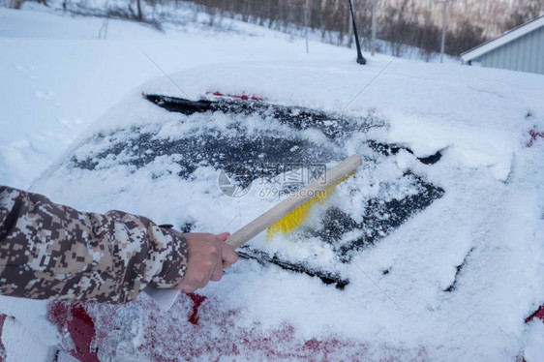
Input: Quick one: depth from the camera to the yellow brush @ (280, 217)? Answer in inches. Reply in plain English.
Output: That's 34.9 inches.
